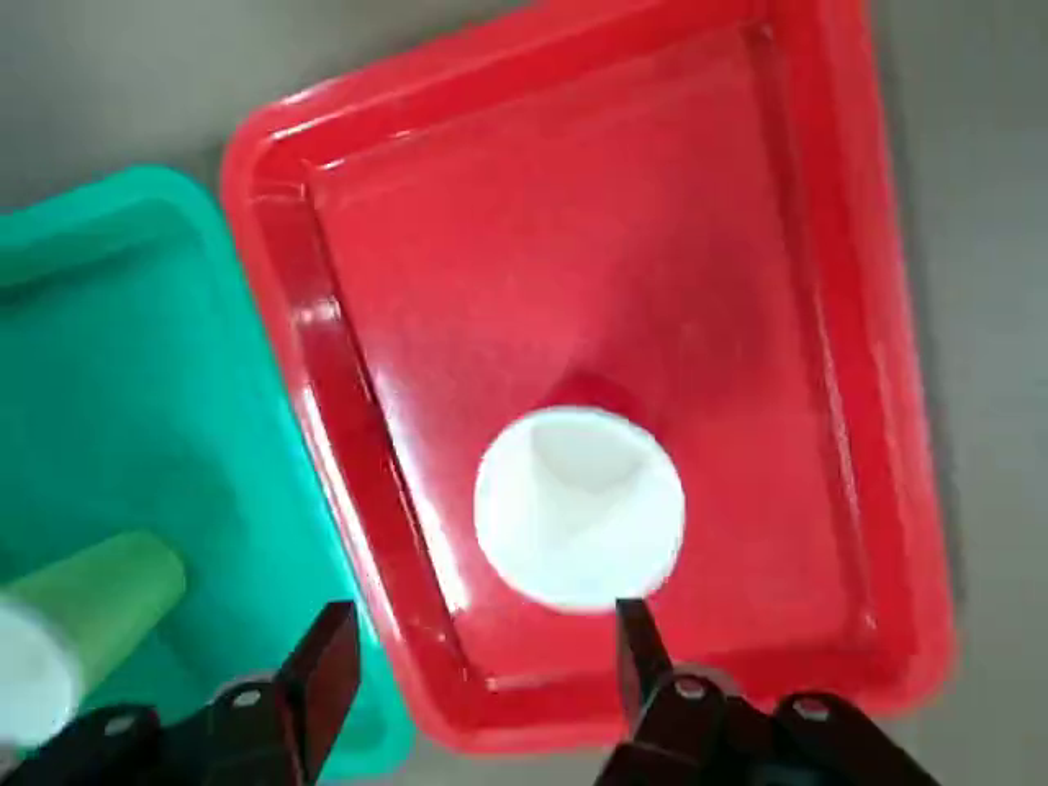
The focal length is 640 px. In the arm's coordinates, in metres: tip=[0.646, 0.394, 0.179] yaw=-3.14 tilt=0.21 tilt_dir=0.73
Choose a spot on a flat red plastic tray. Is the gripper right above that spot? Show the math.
Flat red plastic tray: at (575, 213)
Going straight down, the gripper lands at: (539, 486)
Gap right in the image ≈ 0.005 m
Gap up in the image ≈ 0.099 m
Image right, in the arm's axes = (cos(yaw), sin(yaw)) = (cos(-3.14), sin(-3.14)) = (-1.000, -0.002)
Image up, in the arm's axes = (-sin(yaw), cos(yaw)) = (0.002, -1.000)
Move = gap right · image right + gap up · image up = 0.005 · (-1.000, -0.002) + 0.099 · (0.002, -1.000) = (-0.005, -0.099) m
New position = tip + move = (0.646, 0.394) + (-0.005, -0.099) = (0.641, 0.295) m
Length of the move = √((-0.005)² + (-0.099)²) = 0.099 m
Lined up (within 0.02 m)? 0.099 ≥ 0.02, so no
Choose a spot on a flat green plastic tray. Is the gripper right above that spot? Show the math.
Flat green plastic tray: at (100, 411)
Going straight down, the gripper lands at: (539, 486)
Gap right in the image ≈ -0.263 m
Gap up in the image ≈ -0.006 m (as if seen from straight overhead; perspective puts the point's pixel above the landing spot)
Image right, in the arm's axes = (cos(yaw), sin(yaw)) = (cos(-3.14), sin(-3.14)) = (-1.000, -0.002)
Image up, in the arm's axes = (-sin(yaw), cos(yaw)) = (0.002, -1.000)
Move = gap right · image right + gap up · image up = -0.263 · (-1.000, -0.002) + (-0.006) · (0.002, -1.000) = (0.263, 0.007) m
New position = tip + move = (0.646, 0.394) + (0.263, 0.007) = (0.909, 0.401) m
Length of the move = √(0.263² + 0.007²) = 0.263 m
Lined up (within 0.02 m)? 0.263 ≥ 0.02, so no
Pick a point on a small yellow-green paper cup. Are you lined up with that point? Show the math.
Small yellow-green paper cup: at (121, 606)
Going straight down, the gripper lands at: (539, 486)
Gap right in the image ≈ -0.217 m
Gap up in the image ≈ -0.091 m
Image right, in the arm's axes = (cos(yaw), sin(yaw)) = (cos(-3.14), sin(-3.14)) = (-1.000, -0.002)
Image up, in the arm's axes = (-sin(yaw), cos(yaw)) = (0.002, -1.000)
Move = gap right · image right + gap up · image up = -0.217 · (-1.000, -0.002) + (-0.091) · (0.002, -1.000) = (0.217, 0.091) m
New position = tip + move = (0.646, 0.394) + (0.217, 0.091) = (0.863, 0.485) m
Length of the move = √(0.217² + 0.091²) = 0.235 m
Lined up (within 0.02 m)? 0.235 ≥ 0.02, so no
